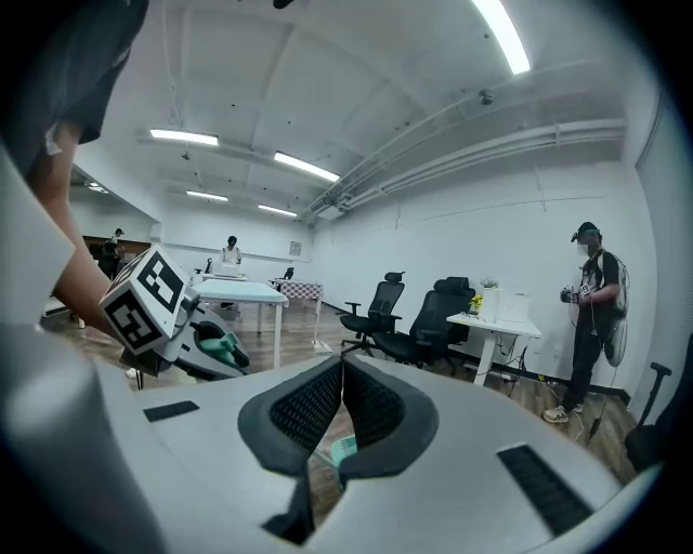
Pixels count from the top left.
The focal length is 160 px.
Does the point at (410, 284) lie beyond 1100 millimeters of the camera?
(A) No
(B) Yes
B
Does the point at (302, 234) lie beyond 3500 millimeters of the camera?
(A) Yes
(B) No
A
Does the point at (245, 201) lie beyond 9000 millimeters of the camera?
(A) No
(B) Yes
A
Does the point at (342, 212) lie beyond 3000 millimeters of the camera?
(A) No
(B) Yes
B
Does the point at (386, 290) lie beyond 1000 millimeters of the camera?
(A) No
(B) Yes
B
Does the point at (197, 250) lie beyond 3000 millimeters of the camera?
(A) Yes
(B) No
A
